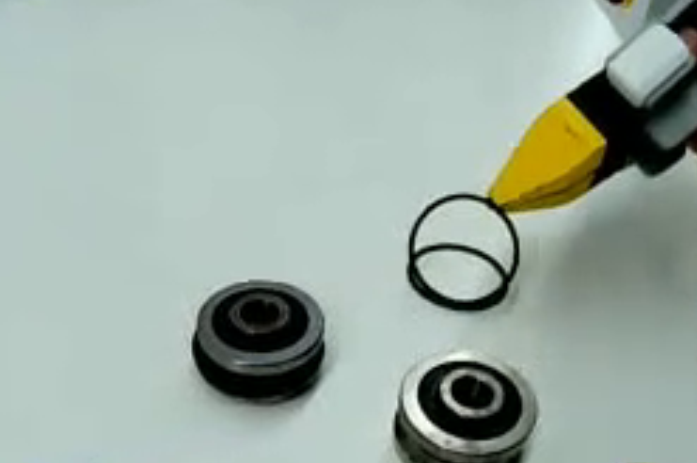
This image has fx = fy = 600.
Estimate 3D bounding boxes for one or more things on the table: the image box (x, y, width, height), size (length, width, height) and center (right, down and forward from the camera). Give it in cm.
- black pulley wheel: [192, 279, 133, 125], [4.1, 3.8, 2.2], [-2.9, 3.7, 19.4] cm

